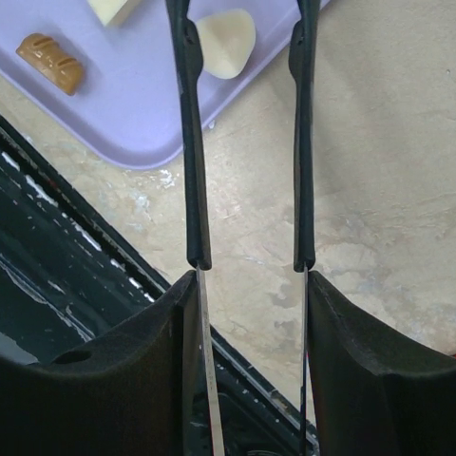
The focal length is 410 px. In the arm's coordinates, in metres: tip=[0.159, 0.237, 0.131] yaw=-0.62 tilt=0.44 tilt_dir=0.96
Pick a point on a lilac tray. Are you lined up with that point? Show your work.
Lilac tray: pixel (120, 114)
Going straight down, the gripper lands at: (255, 172)
Offset right in the picture ≈ -0.079 m
Offset up in the picture ≈ 0.036 m
Picture right, in the arm's axes = (cos(yaw), sin(yaw)) = (cos(-0.62), sin(-0.62)) = (0.814, -0.581)
Picture up, in the arm's axes = (-sin(yaw), cos(yaw)) = (0.581, 0.814)
Move = offset right × picture right + offset up × picture up = -0.079 × (0.814, -0.581) + 0.036 × (0.581, 0.814) = (-0.043, 0.075) m
Goal = tip + move = (0.159, 0.237) + (-0.043, 0.075) = (0.116, 0.312) m
Length of the move = √((-0.043)² + 0.075²) = 0.086 m
Lined up (within 0.02 m)? 0.086 ≥ 0.02, so no
